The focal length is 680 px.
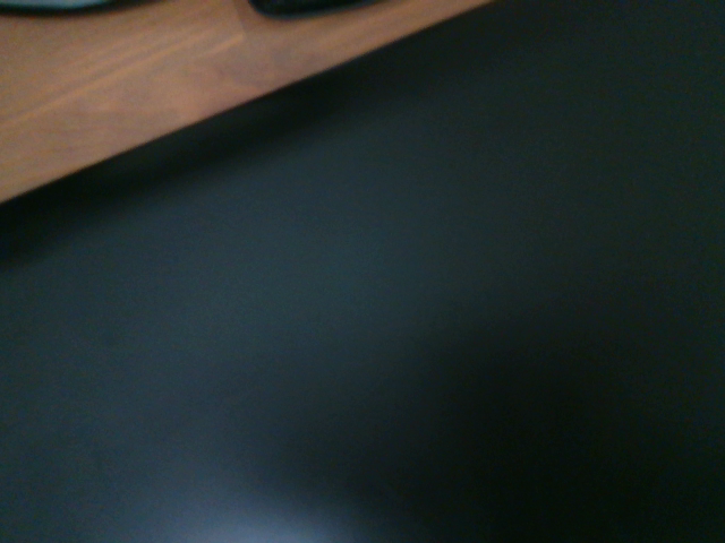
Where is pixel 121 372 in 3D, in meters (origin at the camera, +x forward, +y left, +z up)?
(0.212, 0.074, -0.033)

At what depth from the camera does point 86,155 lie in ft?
0.679

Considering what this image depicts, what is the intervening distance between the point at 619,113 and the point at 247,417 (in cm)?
14.6

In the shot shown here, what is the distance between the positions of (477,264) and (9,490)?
160 millimetres

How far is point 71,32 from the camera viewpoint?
0.667 feet

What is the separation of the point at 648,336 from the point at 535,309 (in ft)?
0.116

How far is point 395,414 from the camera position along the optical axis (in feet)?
0.695

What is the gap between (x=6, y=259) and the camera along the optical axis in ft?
0.690

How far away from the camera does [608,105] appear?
0.209 metres

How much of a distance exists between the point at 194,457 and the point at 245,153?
95 mm

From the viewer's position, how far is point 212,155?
0.209 m

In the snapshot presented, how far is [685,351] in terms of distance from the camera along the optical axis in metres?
0.211

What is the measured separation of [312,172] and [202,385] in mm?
74

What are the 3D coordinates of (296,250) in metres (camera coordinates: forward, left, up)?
(0.210, 0.021, 0.004)

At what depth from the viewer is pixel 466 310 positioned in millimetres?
211

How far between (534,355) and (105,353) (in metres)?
0.131

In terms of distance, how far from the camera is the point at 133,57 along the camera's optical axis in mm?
204

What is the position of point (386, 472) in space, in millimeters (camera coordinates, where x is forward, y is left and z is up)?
(212, -7, -64)
